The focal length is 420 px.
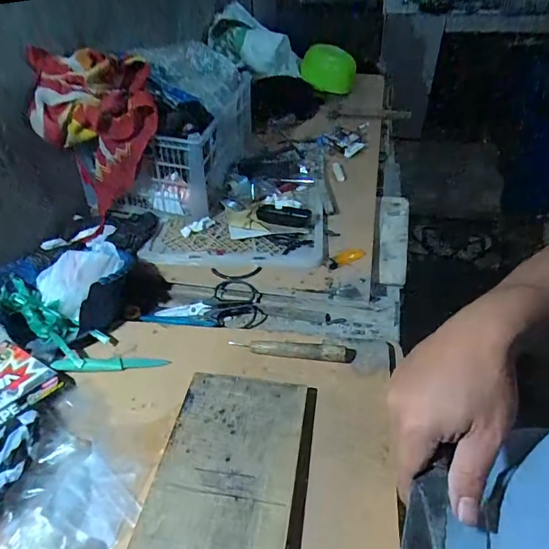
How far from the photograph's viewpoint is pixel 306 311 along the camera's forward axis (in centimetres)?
72.8

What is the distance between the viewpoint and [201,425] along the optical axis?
538 millimetres

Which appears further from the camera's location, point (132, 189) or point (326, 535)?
point (132, 189)

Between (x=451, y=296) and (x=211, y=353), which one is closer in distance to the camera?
(x=211, y=353)

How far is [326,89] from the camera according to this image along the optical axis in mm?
1407

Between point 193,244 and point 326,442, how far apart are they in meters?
0.459

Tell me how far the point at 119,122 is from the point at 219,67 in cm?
32.4

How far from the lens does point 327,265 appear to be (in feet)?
2.496

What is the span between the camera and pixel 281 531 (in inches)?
17.43

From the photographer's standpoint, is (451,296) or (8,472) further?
(451,296)

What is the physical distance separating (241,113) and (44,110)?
17.25 inches

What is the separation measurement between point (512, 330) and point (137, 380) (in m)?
0.509

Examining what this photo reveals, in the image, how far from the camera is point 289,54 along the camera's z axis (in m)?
1.335

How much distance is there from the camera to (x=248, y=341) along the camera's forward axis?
0.659 meters

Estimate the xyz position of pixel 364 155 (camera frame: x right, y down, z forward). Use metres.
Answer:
(0.235, -0.312, 1.103)

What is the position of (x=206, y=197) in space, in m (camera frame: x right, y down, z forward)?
(-0.138, -0.156, 0.857)

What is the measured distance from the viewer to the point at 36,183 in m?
0.843

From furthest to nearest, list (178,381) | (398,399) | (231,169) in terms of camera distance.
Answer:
(231,169) > (178,381) > (398,399)

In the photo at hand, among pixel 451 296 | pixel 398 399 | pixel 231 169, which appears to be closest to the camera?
pixel 398 399

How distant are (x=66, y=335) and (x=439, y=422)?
1.974 ft

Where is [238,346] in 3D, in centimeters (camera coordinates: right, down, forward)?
(-5.6, 11.1, 65.4)

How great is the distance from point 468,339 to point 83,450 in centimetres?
49.0

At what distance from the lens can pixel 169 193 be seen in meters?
0.863
